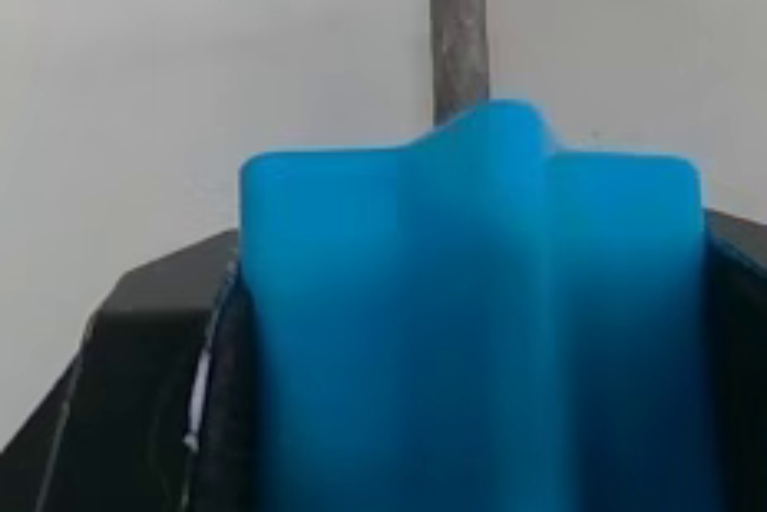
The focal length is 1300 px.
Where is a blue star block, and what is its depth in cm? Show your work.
Position in the image: (487, 361)
Opposite edges: (264, 360), (703, 331)
Span in the image = √((703 − 264)² + (360 − 331)²) = 440 px
True span ≈ 2.8 cm
Depth = focal length × true span ÷ span in the image = 1300 × 2.8 ÷ 440 = 8.3 cm
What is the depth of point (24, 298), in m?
0.10
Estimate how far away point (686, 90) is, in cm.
11.0
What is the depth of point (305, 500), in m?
0.08
